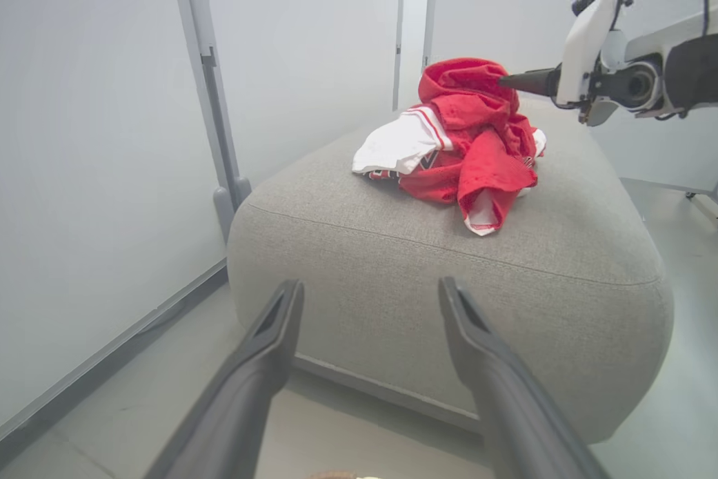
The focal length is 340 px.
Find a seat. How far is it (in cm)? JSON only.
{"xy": [420, 276], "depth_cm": 35.9}
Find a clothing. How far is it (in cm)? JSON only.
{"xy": [474, 137], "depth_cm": 37.5}
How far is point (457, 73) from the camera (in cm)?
39.5
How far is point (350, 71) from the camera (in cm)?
114.0
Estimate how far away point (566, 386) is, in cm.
34.1
